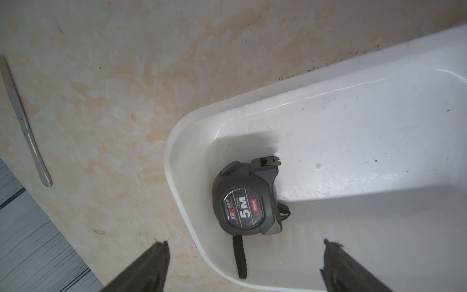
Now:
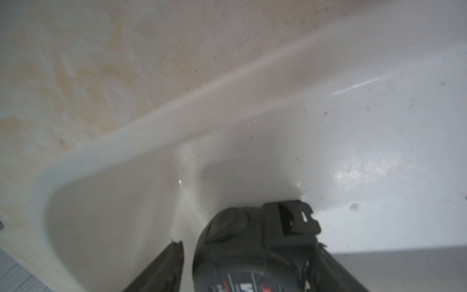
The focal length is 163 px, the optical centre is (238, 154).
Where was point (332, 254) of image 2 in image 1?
[305, 200]
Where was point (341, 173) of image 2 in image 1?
[310, 144]
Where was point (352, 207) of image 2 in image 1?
[317, 166]
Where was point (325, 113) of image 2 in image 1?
[303, 108]
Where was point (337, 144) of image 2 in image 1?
[308, 127]
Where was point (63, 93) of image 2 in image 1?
[145, 84]
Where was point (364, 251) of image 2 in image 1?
[324, 198]
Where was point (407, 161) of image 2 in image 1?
[344, 138]
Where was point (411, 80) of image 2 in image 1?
[343, 95]
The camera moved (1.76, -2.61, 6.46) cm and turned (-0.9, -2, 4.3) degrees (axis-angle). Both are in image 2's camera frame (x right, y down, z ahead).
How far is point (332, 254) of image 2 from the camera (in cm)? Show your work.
In image 1: (305, 200)
Lens distortion: small, but non-square pixels can throw off triangulation
Depth by eye ≈ 11.3 cm
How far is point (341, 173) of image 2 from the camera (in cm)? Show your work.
In image 1: (310, 144)
Lens distortion: small
Corrected for the turn = (310, 144) rotated by (0.9, 2, -4.3) degrees = (316, 136)
Shift in y = 136 − 173 = -37 px
Pixels from centre = 136 − 154 = -18 px
Depth = (focal length × move down − pixels from centre × move ahead) / shift = (163 × (-2.61) − (-18) × 6.46) / (-37) = (-425.43 − (-116.28)) / (-37) = -309.15 / (-37) = 8.4 cm
